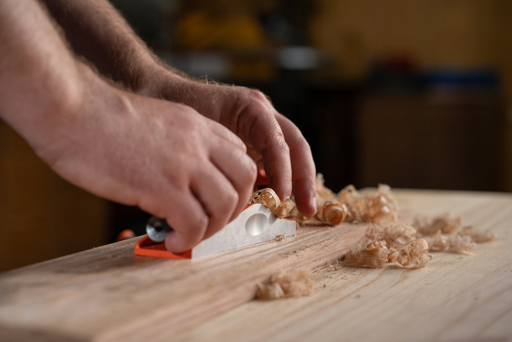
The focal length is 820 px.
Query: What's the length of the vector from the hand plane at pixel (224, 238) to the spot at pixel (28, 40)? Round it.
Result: 22 centimeters
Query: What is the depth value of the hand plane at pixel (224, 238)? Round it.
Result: 68 centimeters
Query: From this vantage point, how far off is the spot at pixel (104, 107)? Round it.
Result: 59 centimeters
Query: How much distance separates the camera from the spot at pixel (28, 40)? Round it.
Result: 57 centimeters
